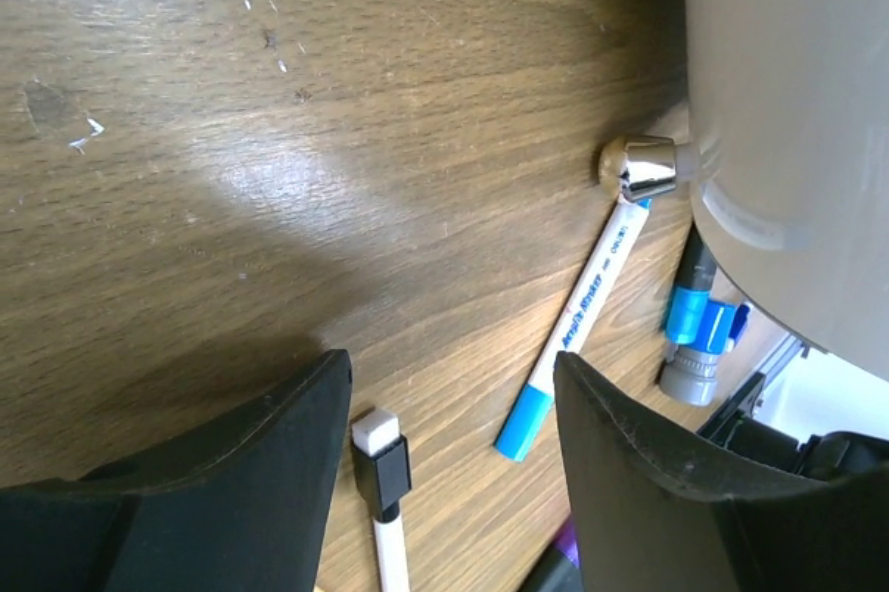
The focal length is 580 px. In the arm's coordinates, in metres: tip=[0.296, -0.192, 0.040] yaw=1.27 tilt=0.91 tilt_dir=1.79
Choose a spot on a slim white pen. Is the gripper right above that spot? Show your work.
Slim white pen: pixel (600, 270)
Spot straight below the gripper: (385, 329)
Offset right in the picture ~ 0.105 m
Offset up in the picture ~ -0.015 m, ignoring height (the point only appears above the landing spot because of the viewpoint)
Picture right, in the arm's axes = (cos(yaw), sin(yaw)) = (cos(1.27), sin(1.27)) = (0.296, 0.955)
Picture up, in the arm's axes = (-sin(yaw), cos(yaw)) = (-0.955, 0.296)
Move = offset right * picture right + offset up * picture up = 0.105 * (0.296, 0.955) + (-0.015) * (-0.955, 0.296) = (0.045, 0.096) m
Target = tip + move = (0.296, -0.192) + (0.045, 0.096) = (0.341, -0.096) m
Distance to move = sqrt(0.045**2 + 0.096**2) = 0.106 m
Lined up (within 0.02 m)? 0.106 >= 0.02, so no
